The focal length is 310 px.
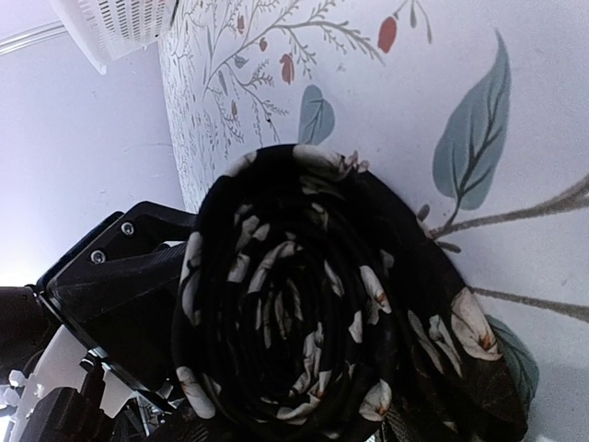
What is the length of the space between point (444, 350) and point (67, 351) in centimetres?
15.3

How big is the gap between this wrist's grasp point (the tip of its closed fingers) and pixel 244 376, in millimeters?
19

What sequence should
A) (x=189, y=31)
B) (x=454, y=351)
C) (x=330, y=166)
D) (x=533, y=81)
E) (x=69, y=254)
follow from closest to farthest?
1. (x=533, y=81)
2. (x=454, y=351)
3. (x=330, y=166)
4. (x=69, y=254)
5. (x=189, y=31)

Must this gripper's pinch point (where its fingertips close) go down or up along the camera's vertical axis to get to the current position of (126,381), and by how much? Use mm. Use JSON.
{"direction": "down", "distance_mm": 27}

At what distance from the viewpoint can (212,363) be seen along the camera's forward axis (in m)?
0.080

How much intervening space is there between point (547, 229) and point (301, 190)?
0.063m

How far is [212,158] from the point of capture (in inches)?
10.51

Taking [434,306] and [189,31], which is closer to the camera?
[434,306]

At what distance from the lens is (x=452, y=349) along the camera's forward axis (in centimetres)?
6.1

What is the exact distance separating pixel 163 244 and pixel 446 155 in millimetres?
132

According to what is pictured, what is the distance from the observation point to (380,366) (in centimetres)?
7.1

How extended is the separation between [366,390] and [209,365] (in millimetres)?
43

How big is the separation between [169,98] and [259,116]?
49.8 centimetres

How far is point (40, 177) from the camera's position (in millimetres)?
594

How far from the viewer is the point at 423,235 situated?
0.068 m

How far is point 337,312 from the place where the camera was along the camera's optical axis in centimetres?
8.3

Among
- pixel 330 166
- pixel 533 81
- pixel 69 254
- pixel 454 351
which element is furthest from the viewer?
pixel 69 254

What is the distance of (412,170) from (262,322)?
66mm

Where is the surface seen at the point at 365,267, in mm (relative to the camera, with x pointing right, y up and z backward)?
(17, -12, -76)

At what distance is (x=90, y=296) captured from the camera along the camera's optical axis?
0.097m

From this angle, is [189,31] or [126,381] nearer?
[126,381]

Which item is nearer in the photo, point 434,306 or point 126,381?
point 434,306

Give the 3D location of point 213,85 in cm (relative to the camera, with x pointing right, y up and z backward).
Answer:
(-6.0, 9.6, -20.8)

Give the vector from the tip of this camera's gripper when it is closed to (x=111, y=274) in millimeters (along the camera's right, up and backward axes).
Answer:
(-67, 32, -4)

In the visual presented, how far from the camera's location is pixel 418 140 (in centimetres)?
6.2

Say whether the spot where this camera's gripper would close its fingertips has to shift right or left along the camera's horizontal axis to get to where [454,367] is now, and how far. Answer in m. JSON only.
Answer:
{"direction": "right", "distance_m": 0.035}

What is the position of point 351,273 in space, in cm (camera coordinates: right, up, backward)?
(1.4, -1.4, -8.0)
